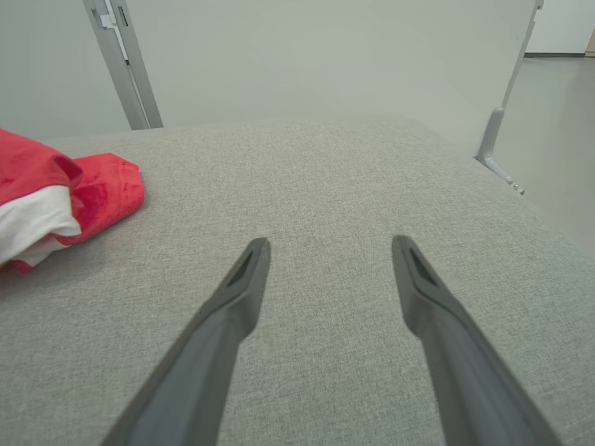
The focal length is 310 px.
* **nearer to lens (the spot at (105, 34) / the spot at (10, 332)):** the spot at (10, 332)
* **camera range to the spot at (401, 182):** 12.6 in
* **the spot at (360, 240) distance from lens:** 10.0 in
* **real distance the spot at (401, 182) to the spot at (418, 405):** 8.5 in
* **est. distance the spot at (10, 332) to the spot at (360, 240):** 9.7 in
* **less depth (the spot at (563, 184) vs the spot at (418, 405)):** the spot at (418, 405)
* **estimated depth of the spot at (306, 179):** 12.6 in
